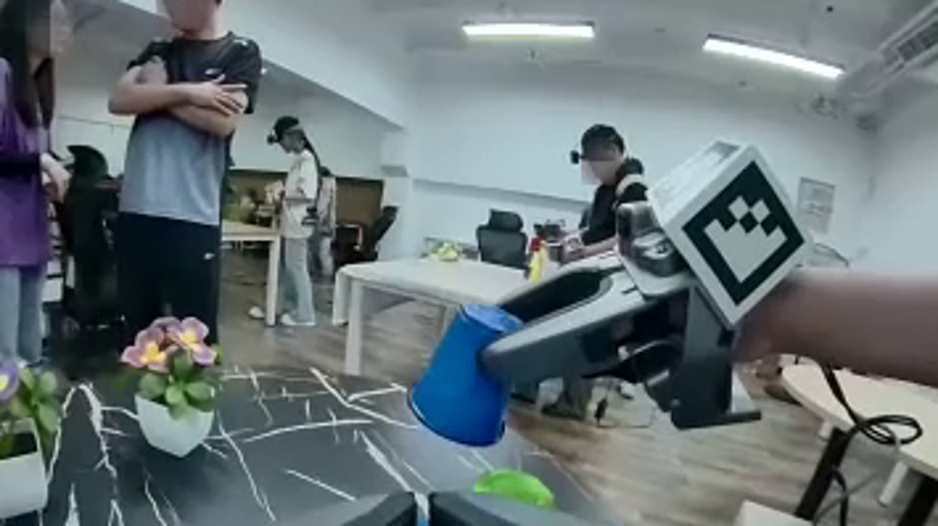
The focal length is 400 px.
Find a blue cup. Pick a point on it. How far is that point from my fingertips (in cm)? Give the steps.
Where the fingertips would meet: pixel (443, 484), depth ~ 11.0 cm
Blue cup: pixel (455, 400), depth ~ 23.5 cm
Ahead = object depth - fingertip depth = 23.5 - 11.0 = 12.5 cm
Right of the fingertips ~ 1.6 cm
Down from the fingertips ~ 0.7 cm
Distance = sqrt(ahead**2 + right**2 + down**2) = sqrt(12.5**2 + 1.6**2 + 0.7**2) = 12.6 cm
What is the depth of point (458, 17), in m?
3.972
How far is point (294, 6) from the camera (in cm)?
301.5
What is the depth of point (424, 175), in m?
4.987
